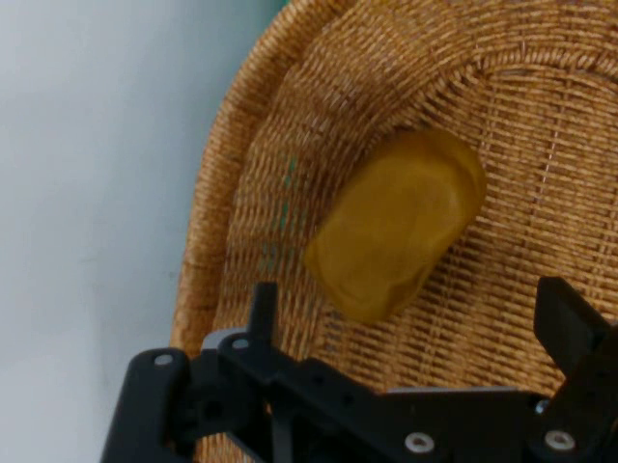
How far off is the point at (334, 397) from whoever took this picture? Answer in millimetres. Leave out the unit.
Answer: 110
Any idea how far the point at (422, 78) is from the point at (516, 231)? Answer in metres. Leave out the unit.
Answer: 0.081
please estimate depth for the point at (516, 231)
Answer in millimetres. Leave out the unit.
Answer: 264
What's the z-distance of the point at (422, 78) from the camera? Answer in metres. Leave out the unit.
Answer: 0.269
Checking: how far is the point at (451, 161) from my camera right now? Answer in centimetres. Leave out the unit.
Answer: 23.1
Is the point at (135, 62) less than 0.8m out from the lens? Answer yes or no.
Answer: Yes.
